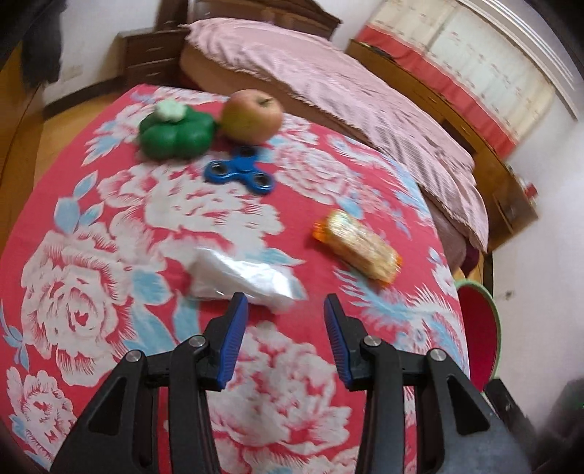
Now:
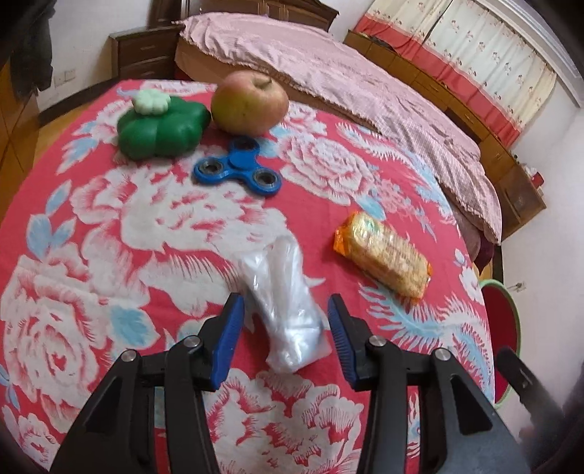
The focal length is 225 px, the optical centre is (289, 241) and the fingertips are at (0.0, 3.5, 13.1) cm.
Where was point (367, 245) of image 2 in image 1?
[341, 236]
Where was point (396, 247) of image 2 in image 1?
[368, 239]
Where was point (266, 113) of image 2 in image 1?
[265, 127]
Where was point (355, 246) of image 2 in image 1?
[331, 236]
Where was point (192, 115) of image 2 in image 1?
[203, 124]
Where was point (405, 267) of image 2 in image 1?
[374, 255]
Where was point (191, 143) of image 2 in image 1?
[203, 148]
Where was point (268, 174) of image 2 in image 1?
[264, 176]
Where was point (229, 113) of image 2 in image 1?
[235, 125]
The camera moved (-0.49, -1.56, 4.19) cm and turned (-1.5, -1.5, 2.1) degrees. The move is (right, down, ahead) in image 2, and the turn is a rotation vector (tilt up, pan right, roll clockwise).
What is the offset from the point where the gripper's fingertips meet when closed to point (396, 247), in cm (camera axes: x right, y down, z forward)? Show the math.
Same point in image 1: (368, 239)
Lens distortion: too large to triangulate
Depth by eye: about 16.5 cm
Right of the camera: about 8.6 cm
Down from the camera: about 0.5 cm
From the fingertips = (right, down, depth) - fingertips = (8.6, 0.5, 16.5) - (0.0, 3.5, 13.1) = (8.6, -3.0, 3.4) cm
Is that point where the fingertips would close? no
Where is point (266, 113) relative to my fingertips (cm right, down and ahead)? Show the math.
Same point in image 1: (265, 127)
Lens distortion: too large to triangulate
Depth by eye: about 17.2 cm
Right of the camera: about -2.0 cm
Down from the camera: about -11.1 cm
From the fingertips = (right, down, depth) - fingertips = (-2.0, -11.1, 17.2) - (0.0, 3.5, 13.1) = (-2.0, -14.6, 4.1) cm
Is that point where the fingertips would close? no
